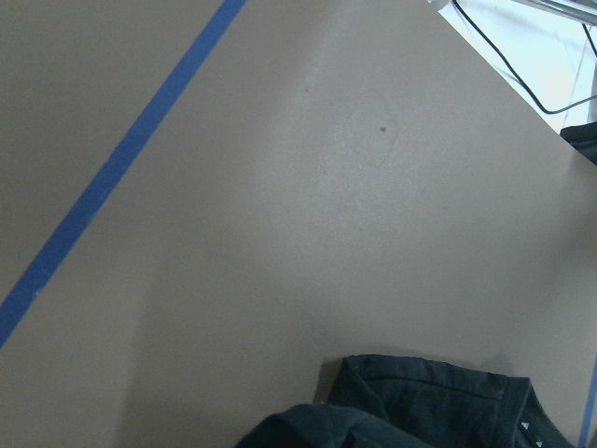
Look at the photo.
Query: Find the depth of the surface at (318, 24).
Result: Approximately 27.7 cm
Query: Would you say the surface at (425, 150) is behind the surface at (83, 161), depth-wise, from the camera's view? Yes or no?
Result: Yes
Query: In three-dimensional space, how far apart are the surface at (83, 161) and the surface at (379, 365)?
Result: Approximately 19.4 cm
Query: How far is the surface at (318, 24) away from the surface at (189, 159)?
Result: Approximately 12.6 cm
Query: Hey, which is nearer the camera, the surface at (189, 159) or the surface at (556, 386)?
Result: The surface at (189, 159)
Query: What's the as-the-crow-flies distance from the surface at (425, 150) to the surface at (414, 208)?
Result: Approximately 4.4 cm
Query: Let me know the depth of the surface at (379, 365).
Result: Approximately 25.6 cm
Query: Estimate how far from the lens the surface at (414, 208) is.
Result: Approximately 29.5 cm
